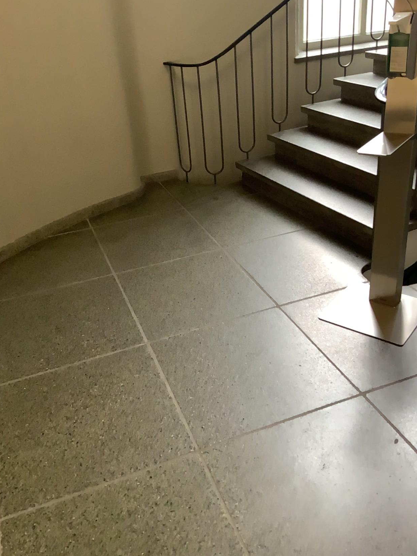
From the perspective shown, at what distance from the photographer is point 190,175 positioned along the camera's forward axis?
14.6 feet

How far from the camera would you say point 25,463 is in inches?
75.1

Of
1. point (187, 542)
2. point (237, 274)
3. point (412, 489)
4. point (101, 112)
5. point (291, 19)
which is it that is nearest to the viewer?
point (187, 542)

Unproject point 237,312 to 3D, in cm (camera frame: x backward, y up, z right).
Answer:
(-265, -17, 14)

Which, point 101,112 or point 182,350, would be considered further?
point 101,112

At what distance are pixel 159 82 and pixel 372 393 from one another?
2.95 meters

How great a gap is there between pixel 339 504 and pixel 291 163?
2.97 m

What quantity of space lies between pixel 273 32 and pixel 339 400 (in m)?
3.20

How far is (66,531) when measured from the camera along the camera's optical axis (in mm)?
1666

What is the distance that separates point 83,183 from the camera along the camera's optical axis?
374cm

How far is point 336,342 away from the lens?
2.39 metres

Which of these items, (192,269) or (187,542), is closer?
(187,542)

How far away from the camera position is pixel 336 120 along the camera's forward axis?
3983mm

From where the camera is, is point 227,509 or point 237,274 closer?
point 227,509

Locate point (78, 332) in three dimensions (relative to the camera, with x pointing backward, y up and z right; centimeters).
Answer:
(-259, -26, -62)

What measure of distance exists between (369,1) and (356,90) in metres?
0.69

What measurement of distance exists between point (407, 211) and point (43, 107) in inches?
89.0

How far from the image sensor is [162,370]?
231 cm

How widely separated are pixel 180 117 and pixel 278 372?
105 inches

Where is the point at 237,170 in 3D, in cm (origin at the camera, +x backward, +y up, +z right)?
(-444, 89, 25)

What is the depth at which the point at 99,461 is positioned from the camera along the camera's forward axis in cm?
189

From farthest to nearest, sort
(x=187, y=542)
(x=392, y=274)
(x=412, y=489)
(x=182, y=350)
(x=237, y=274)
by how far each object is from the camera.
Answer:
1. (x=237, y=274)
2. (x=392, y=274)
3. (x=182, y=350)
4. (x=412, y=489)
5. (x=187, y=542)

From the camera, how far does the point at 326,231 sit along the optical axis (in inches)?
133
